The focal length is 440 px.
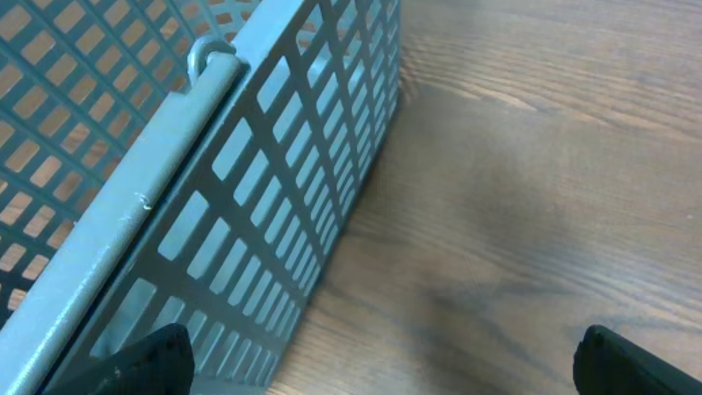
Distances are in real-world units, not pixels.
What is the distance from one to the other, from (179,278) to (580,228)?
336 mm

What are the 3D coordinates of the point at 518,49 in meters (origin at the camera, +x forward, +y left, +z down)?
(0.490, -0.191, -0.169)

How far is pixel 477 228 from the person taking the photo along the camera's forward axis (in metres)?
0.393

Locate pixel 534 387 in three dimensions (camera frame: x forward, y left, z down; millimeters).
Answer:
(324, -138, 144)

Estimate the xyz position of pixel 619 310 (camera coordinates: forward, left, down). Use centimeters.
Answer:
(33.8, -21.5, 9.0)

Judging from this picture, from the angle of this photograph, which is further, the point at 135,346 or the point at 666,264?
the point at 666,264

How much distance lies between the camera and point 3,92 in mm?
335

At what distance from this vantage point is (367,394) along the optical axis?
0.344m

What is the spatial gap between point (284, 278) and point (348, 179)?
10.3 centimetres

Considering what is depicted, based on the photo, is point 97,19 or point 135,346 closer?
point 135,346

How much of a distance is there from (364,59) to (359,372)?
23.9 centimetres

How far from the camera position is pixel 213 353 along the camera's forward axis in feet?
0.734

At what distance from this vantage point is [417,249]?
0.393 m

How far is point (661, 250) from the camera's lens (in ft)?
1.160

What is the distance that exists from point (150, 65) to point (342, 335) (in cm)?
31.5

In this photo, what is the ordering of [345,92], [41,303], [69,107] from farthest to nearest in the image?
[69,107] → [345,92] → [41,303]

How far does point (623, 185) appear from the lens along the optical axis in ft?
1.271

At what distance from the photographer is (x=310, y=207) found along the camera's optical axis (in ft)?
0.948

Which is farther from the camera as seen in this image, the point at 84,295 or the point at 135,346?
the point at 84,295

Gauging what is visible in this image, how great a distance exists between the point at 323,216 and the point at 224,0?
27.8 cm

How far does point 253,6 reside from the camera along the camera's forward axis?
460 mm

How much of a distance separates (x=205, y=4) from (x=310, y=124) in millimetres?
301

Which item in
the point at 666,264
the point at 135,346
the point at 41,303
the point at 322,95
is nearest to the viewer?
the point at 135,346
